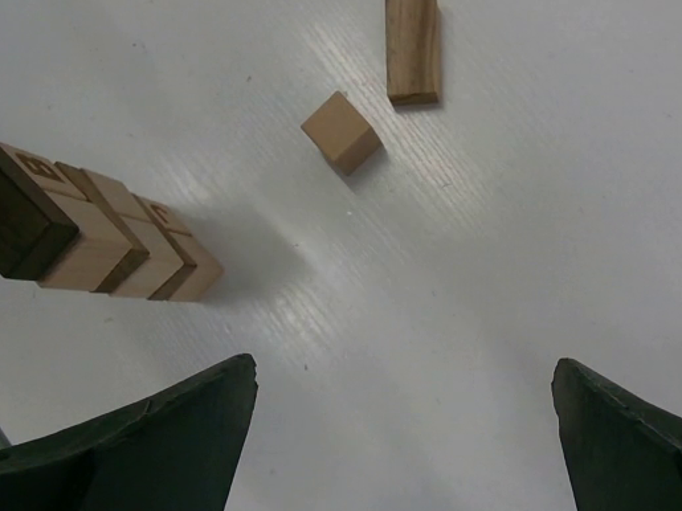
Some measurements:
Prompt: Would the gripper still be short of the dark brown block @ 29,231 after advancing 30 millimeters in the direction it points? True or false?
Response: True

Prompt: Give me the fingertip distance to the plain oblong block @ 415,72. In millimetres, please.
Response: 212 millimeters

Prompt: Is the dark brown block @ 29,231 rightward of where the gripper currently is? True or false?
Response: False

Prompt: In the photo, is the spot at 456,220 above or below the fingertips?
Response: Above

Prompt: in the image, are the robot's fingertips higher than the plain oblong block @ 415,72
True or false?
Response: False

